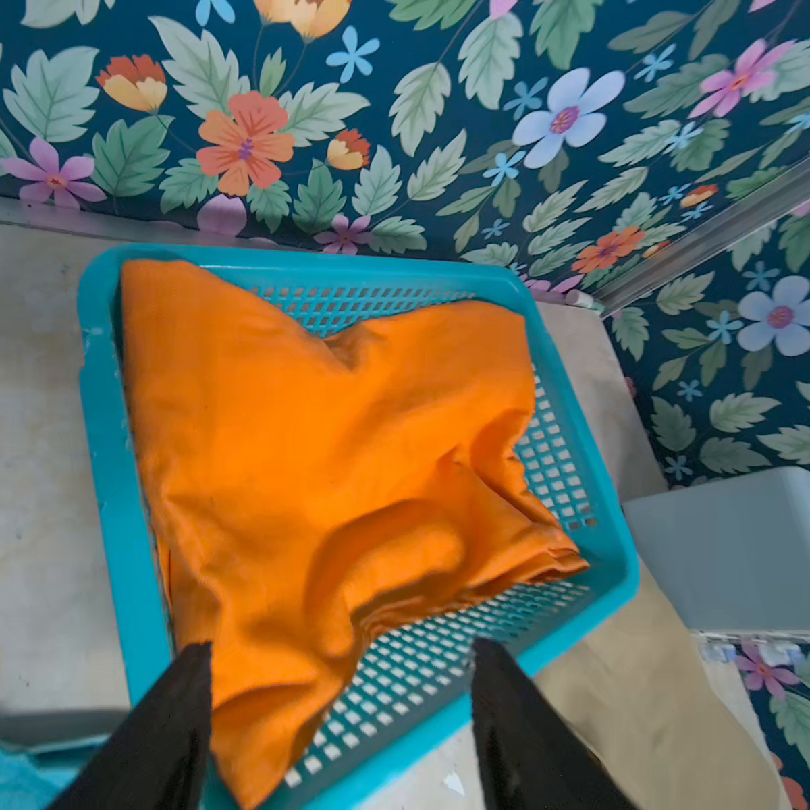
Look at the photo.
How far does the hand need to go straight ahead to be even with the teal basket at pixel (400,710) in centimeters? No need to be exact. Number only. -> 7
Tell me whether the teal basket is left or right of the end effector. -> right
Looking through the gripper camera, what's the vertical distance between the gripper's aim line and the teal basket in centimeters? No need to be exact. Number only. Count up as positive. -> -14
